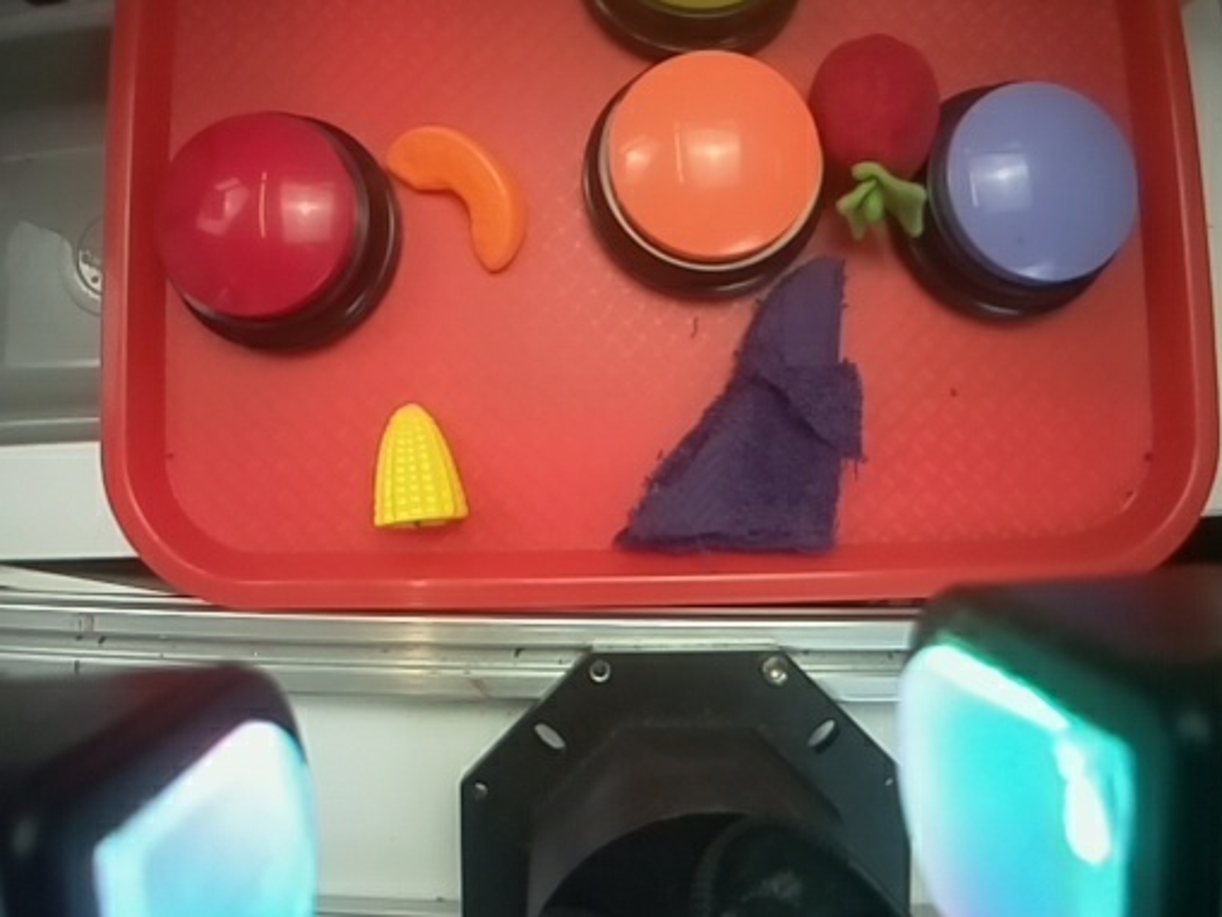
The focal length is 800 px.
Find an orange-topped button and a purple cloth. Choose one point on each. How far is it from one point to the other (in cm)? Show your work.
Orange-topped button: pixel (709, 154), depth ≈ 26.0 cm
Purple cloth: pixel (752, 481), depth ≈ 27.7 cm
Offset across the image ≈ 11.0 cm
Depth offset = 27.7 − 26.0 = 1.7 cm
Total distance = √(offset across the image² + depth offset²) = √(11.0² + 1.7²) = 11.1 cm
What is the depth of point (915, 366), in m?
0.294
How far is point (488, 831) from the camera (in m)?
0.261
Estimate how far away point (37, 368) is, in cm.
29.0
